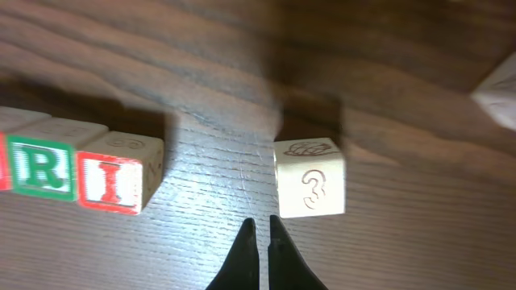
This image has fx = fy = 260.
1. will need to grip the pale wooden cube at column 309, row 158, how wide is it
3.0 cm.
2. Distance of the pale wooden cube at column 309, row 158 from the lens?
11.9 cm.
